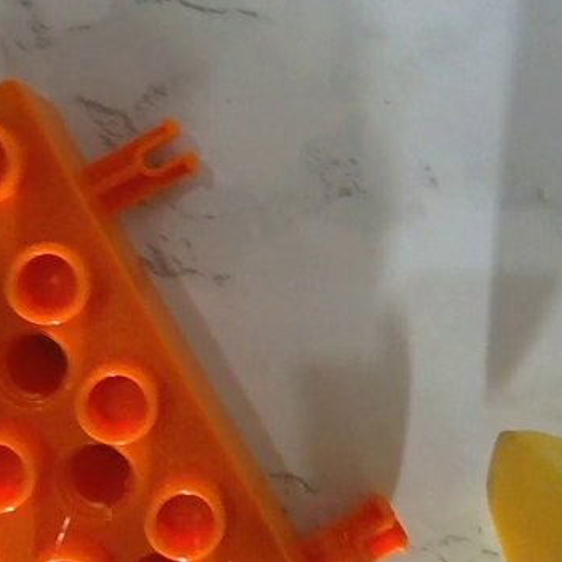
Q: In order to align with the orange studded plate seen at (26, 374), should the arm translate left or right?
A: left
